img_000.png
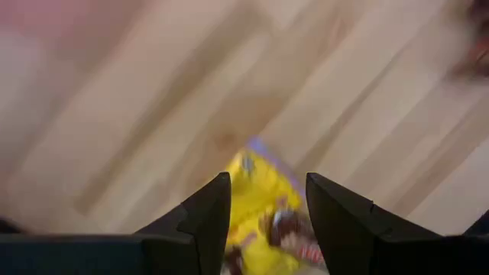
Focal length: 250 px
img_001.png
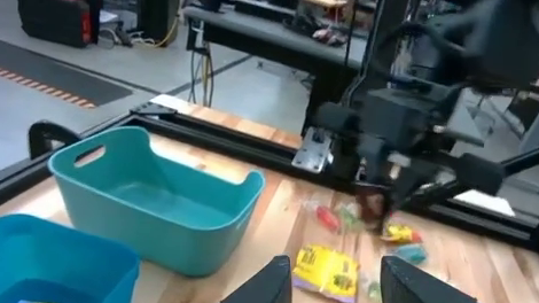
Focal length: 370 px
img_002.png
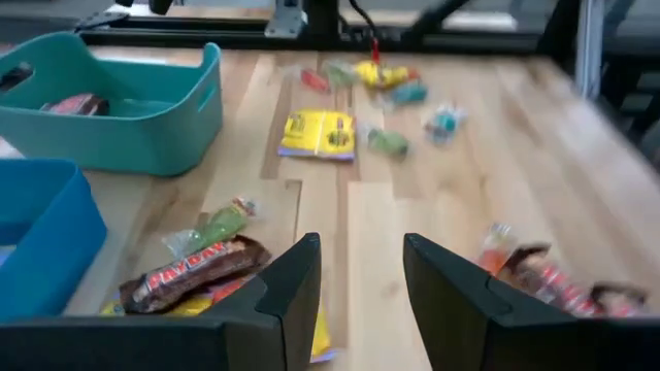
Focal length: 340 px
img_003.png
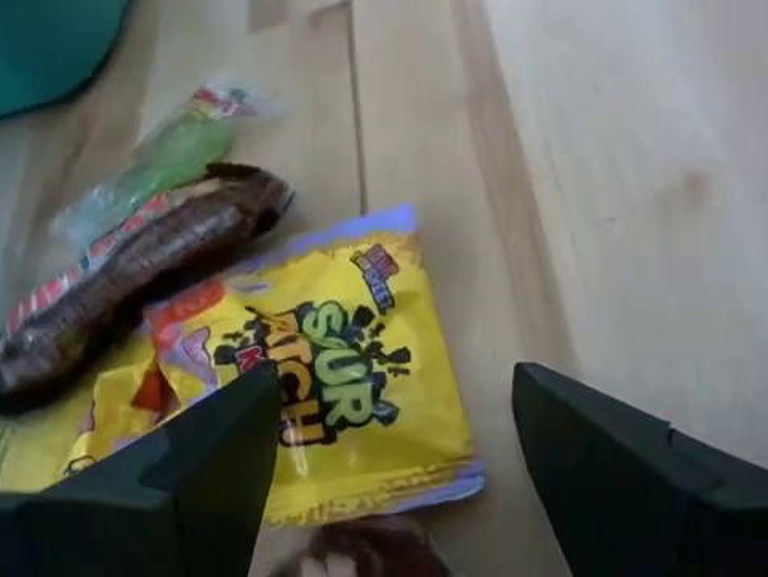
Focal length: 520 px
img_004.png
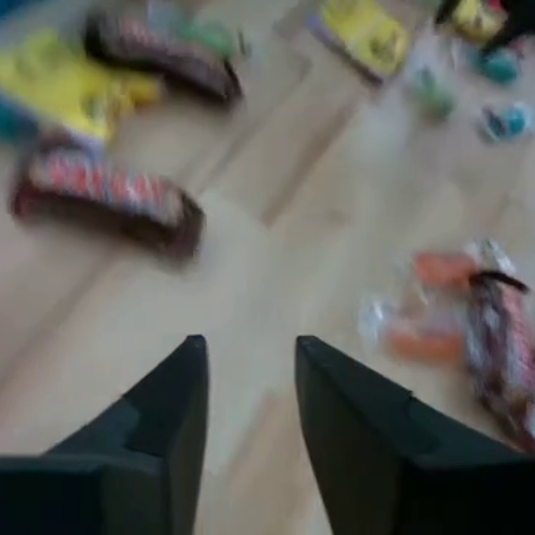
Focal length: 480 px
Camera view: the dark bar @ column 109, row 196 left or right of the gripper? left
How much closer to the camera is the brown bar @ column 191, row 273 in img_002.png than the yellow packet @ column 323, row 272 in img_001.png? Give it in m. 0.213 m
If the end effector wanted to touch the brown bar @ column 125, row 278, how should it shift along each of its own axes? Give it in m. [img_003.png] left by 0.068 m, up by 0.014 m, forward by 0.029 m
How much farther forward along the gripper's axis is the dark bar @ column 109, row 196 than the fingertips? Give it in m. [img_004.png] 0.126 m
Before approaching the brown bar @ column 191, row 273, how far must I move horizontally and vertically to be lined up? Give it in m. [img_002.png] left by 0.107 m, down by 0.077 m
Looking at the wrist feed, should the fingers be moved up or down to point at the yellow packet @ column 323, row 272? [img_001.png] down
